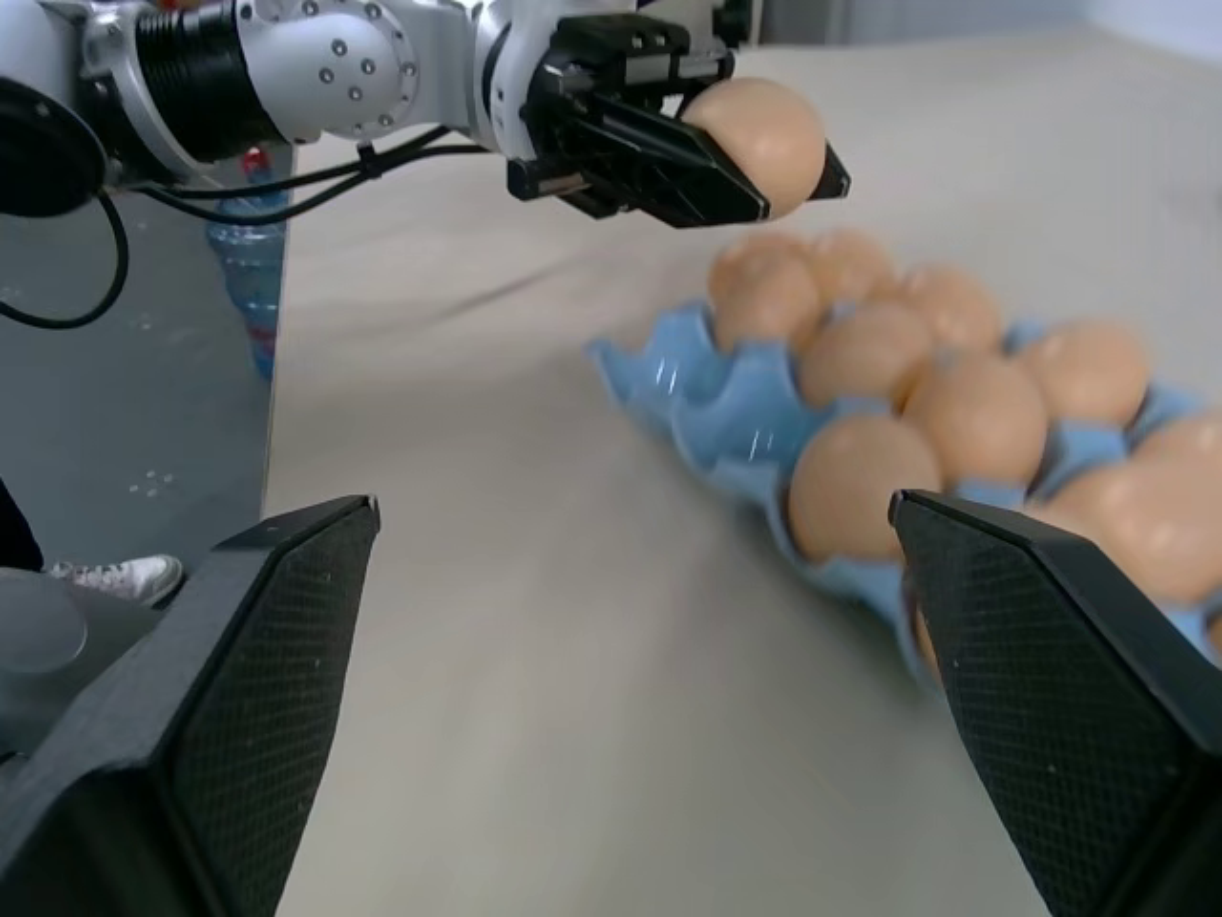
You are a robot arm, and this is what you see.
Question: Looking at this photo, what's the depth of the carton in centimetres?
Answer: 28.4 centimetres.

Question: I'd like to know the width of the held egg. Give it in centimetres.
Answer: 4.4 centimetres.

